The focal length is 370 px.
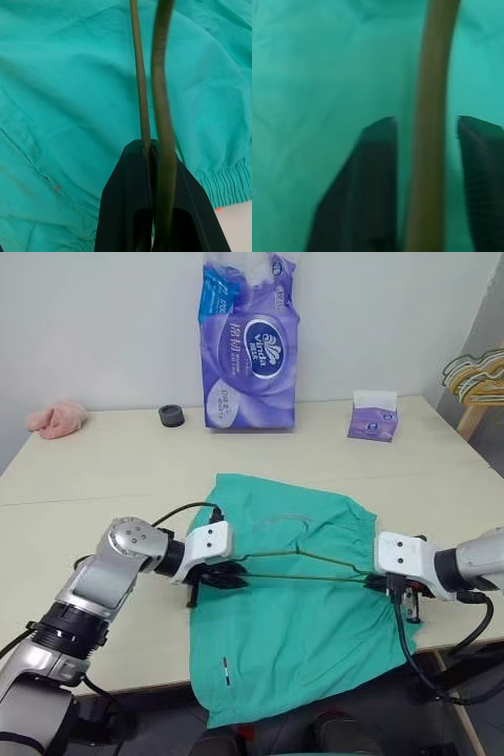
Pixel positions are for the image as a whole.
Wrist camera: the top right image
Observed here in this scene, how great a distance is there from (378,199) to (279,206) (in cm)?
6.5

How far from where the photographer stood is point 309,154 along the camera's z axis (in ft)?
0.44

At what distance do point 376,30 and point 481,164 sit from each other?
0.09 m

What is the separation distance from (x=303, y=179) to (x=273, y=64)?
1.89 inches

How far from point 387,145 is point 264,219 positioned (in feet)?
0.20

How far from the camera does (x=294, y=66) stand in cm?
14.5

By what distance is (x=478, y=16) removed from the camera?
14.4 centimetres

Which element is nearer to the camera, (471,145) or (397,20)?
(471,145)

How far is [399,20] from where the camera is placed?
15.1 centimetres

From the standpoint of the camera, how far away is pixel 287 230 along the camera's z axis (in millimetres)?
121

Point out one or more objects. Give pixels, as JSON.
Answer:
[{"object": "wire", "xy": [433, 104]}]

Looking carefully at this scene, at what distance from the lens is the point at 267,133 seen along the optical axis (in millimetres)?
135

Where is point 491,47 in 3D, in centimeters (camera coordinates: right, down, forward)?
(4.6, -3.2, 14.4)

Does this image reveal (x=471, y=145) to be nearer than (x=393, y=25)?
Yes

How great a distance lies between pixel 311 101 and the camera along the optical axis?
141 millimetres

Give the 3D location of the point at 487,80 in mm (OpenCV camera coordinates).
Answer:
(43, -18, 142)

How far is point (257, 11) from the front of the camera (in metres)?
0.15

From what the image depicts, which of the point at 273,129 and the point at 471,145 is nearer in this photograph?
the point at 471,145
